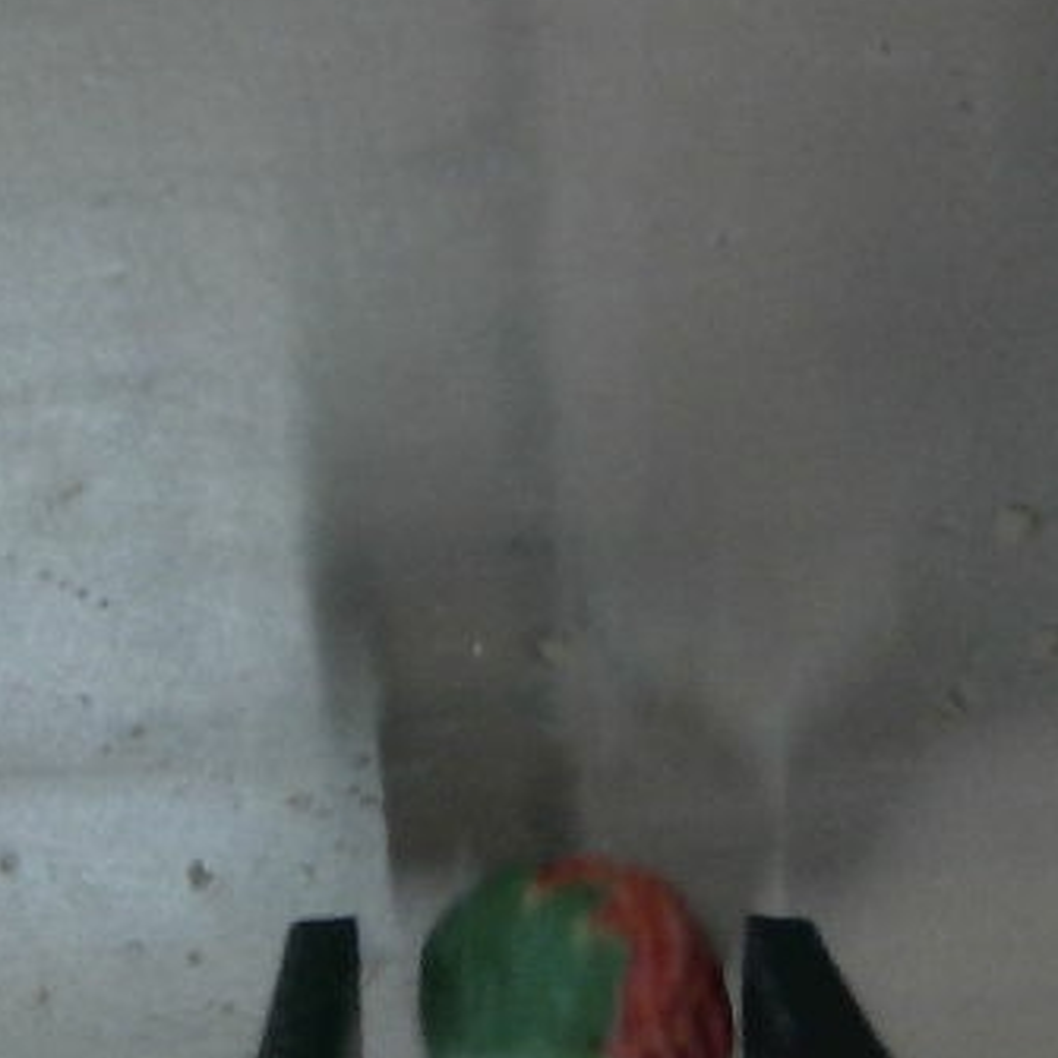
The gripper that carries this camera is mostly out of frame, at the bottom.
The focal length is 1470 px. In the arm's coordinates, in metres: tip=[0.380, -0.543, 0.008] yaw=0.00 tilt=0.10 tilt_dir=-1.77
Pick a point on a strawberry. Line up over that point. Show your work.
Strawberry: at (573, 977)
Where the gripper would land: (551, 1012)
Error right in the image: about 0.001 m
Error up in the image: about 0.013 m
Image right, in the arm's axes = (cos(yaw), sin(yaw)) = (cos(0.00), sin(0.00)) = (1.000, 0.000)
Image up, in the arm's axes = (-sin(yaw), cos(yaw)) = (0.000, 1.000)
Move = error right * image right + error up * image up = 0.001 * (1.000, 0.000) + 0.013 * (0.000, 1.000) = (0.001, 0.013) m
Target = tip + move = (0.380, -0.543) + (0.001, 0.013) = (0.381, -0.530) m
Distance to move = sqrt(0.001^2 + 0.013^2) = 0.013 m
Lined up before moving (within 0.02 m)? 0.013 < 0.02, so yes
